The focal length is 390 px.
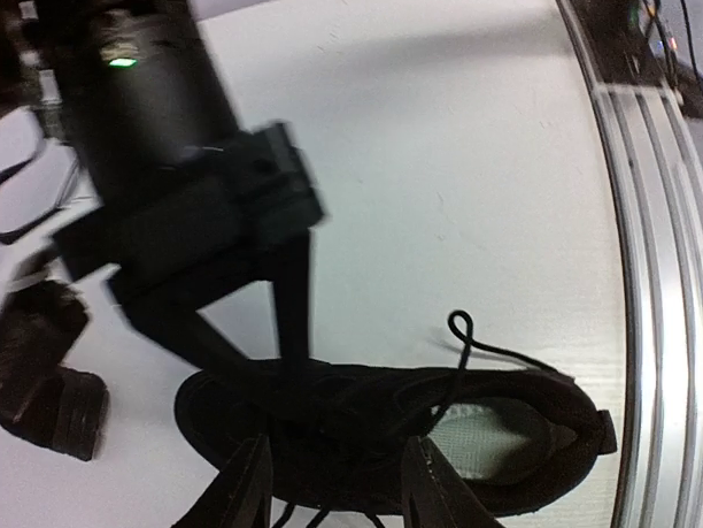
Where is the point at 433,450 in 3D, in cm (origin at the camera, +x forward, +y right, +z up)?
(8.4, 1.9, -4.4)

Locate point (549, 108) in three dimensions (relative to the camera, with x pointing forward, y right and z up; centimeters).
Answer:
(31.7, 18.8, 14.5)

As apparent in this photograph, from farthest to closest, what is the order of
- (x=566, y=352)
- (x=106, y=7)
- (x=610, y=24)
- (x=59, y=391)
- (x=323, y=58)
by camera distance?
1. (x=323, y=58)
2. (x=610, y=24)
3. (x=59, y=391)
4. (x=566, y=352)
5. (x=106, y=7)

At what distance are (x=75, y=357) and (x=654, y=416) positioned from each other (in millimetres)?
547

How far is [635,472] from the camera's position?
0.192 meters

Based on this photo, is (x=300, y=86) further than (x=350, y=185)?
Yes

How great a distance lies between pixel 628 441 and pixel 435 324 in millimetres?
169

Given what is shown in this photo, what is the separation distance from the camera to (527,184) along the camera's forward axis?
0.974ft

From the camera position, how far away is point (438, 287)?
28.7 centimetres

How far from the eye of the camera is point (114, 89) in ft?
0.283

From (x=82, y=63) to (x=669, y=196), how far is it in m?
0.376

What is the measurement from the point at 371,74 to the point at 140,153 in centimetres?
35.4

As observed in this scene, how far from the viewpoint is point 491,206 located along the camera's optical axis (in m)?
0.299

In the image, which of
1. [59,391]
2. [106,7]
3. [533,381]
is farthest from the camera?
[59,391]

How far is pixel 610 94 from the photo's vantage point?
29.4 cm

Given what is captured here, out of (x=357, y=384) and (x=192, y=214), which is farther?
(x=357, y=384)

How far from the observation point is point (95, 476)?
0.986 ft

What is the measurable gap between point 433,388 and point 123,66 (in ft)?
0.578

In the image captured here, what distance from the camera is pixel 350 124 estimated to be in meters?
0.369

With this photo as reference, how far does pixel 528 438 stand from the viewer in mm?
187

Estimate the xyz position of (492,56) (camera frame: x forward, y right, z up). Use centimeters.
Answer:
(35.7, 15.1, 21.8)

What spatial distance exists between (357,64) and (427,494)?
16.76 inches

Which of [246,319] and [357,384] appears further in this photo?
[246,319]
